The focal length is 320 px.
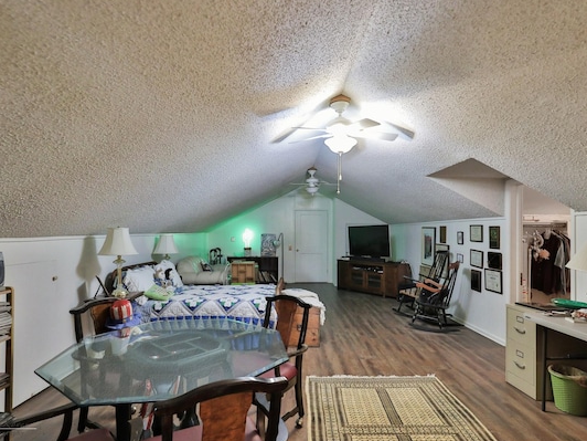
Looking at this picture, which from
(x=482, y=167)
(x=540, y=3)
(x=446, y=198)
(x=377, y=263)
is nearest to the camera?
(x=540, y=3)

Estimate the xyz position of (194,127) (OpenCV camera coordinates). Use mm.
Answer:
(-676, -636, 2206)

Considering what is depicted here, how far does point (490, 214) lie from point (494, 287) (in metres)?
0.97

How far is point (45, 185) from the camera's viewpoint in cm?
194

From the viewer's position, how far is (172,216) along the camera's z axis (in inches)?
168

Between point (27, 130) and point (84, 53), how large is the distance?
514 mm

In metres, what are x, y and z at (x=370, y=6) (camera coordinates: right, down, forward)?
(0.37, -1.04, 1.56)

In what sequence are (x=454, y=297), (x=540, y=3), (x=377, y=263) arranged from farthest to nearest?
(x=377, y=263), (x=454, y=297), (x=540, y=3)

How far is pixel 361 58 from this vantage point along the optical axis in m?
2.08

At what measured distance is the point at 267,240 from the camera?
320 inches

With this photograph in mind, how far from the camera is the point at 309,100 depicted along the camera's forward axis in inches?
100

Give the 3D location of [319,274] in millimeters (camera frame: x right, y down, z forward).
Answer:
(688, 1426, 8387)

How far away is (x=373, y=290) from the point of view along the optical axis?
6.92m

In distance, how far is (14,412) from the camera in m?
2.42

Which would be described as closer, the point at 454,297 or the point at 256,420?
the point at 256,420

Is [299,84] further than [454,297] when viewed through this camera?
No

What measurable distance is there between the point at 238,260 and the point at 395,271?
3533 mm

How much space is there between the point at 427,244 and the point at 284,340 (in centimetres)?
464

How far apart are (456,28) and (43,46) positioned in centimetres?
176

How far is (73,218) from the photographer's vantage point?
2.66 m

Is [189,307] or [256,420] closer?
[256,420]

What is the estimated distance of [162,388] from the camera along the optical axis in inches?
58.1

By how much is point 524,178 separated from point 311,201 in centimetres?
574
